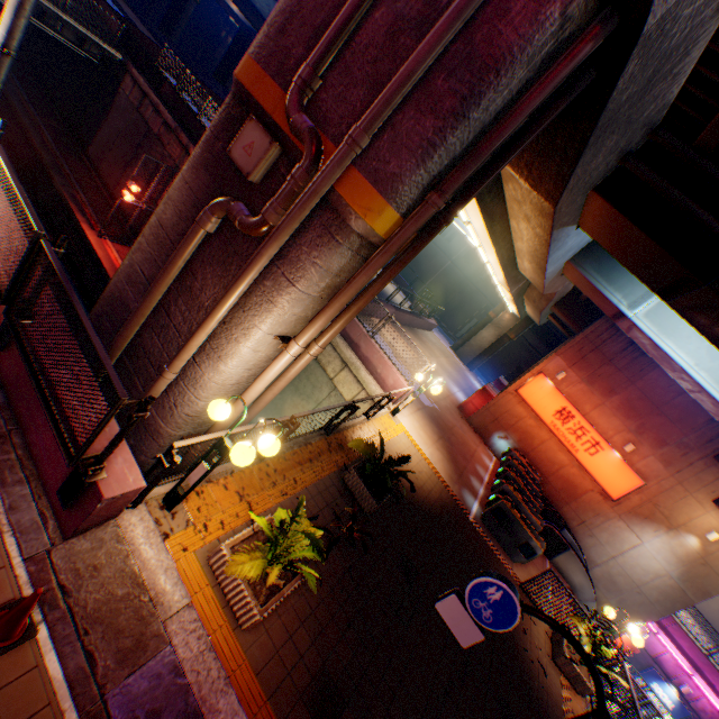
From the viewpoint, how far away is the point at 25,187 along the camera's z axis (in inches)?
723

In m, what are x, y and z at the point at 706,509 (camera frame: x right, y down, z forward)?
(15.34, 6.64, 15.91)

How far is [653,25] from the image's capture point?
11.2 ft

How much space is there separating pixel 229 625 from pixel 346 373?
1030 centimetres

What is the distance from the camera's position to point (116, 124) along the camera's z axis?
21.1 meters

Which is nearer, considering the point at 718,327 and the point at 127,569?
the point at 127,569

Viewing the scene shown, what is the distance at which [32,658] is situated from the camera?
11.2ft

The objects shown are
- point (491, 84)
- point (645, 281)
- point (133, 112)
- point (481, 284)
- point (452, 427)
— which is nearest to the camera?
point (491, 84)

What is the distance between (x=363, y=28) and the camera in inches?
159

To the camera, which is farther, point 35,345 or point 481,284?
point 481,284

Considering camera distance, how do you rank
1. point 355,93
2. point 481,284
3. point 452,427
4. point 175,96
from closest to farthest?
point 355,93 < point 452,427 < point 175,96 < point 481,284

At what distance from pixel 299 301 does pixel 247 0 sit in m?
25.5

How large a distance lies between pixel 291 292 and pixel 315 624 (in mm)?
4997

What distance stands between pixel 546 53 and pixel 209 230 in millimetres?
4327

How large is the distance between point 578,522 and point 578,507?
2.59 ft

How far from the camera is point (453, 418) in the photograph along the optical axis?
18734 mm

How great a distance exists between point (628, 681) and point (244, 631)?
35.1 ft

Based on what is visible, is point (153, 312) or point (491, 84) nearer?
point (491, 84)

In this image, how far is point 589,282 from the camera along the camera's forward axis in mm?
11344

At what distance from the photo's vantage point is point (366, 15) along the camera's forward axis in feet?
13.2

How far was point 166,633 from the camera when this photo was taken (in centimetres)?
409

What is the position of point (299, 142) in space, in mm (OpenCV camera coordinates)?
(-705, -2549, 4215)

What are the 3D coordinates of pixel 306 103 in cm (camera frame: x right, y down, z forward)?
(-64, -304, 428)
